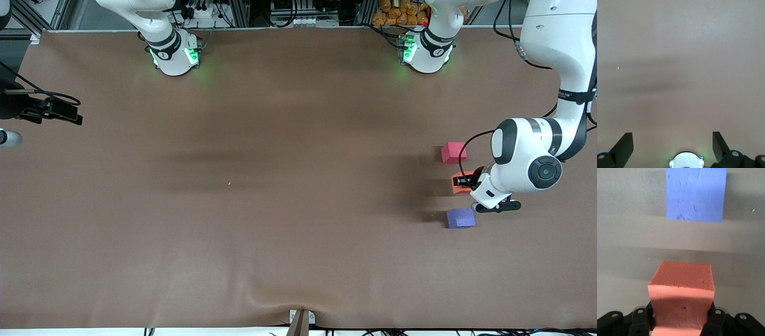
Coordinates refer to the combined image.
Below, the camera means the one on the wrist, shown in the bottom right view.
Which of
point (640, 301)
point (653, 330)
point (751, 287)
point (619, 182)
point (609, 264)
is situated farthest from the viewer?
point (640, 301)

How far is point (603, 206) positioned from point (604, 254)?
0.083m

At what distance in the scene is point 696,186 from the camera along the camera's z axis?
0.136 m

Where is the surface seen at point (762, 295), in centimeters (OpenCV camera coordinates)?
(15.0, 8.0, 23.6)

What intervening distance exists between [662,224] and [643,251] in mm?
58

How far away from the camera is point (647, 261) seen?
24.3 centimetres

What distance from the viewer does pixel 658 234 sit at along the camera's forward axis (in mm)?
221

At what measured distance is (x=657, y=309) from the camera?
0.121m

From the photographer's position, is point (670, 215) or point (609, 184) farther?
point (609, 184)

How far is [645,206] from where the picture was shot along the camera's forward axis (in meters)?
0.208

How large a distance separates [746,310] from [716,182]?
24.0 cm

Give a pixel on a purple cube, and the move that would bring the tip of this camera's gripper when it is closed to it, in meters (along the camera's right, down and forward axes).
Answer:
[695,193], offset (0.012, -0.124, -0.025)

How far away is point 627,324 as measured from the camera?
0.355 feet

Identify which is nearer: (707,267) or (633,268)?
(707,267)

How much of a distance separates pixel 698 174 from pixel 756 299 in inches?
9.17

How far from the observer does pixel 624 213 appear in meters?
0.217

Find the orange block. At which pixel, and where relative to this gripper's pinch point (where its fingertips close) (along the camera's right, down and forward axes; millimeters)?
(681, 294), offset (-2, -29, -53)

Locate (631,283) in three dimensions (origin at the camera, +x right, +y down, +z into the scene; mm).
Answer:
(-96, 62, 268)

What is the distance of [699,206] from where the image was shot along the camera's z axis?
14.3 centimetres
